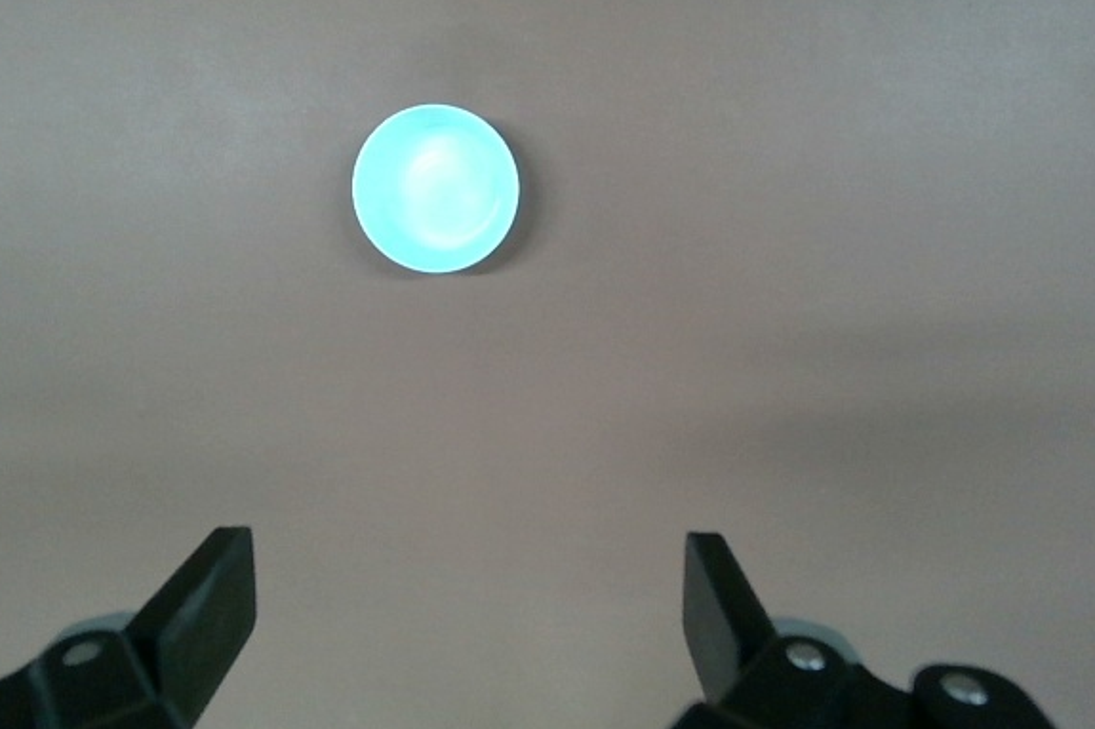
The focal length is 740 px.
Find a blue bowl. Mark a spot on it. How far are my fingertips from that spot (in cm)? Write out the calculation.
Where the fingertips would meet: at (476, 549), depth ≈ 16.4 cm
Blue bowl: at (437, 181), depth ≈ 56.5 cm
Ahead = object depth − fingertip depth = 56.5 − 16.4 = 40.1 cm
Right of the fingertips ≈ -5.6 cm
Down from the fingertips ≈ -13.6 cm
Distance = √(ahead² + right² + down²) = √(40.1² + (-5.6)² + (-13.6)²) = 42.7 cm
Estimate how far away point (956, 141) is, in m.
0.55
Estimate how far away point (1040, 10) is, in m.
0.54
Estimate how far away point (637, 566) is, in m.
0.60
